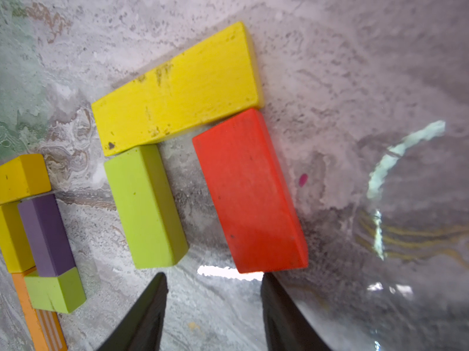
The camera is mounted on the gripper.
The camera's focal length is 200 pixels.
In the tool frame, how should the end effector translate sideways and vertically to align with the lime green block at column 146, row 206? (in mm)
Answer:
left by 35 / up by 27
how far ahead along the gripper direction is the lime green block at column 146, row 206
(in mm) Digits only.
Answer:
22
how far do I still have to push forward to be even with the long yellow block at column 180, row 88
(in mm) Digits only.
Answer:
28
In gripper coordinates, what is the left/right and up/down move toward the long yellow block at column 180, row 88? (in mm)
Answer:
left by 14 / up by 80
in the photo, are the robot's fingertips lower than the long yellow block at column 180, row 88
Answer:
yes
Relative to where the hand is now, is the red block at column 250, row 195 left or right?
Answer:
right
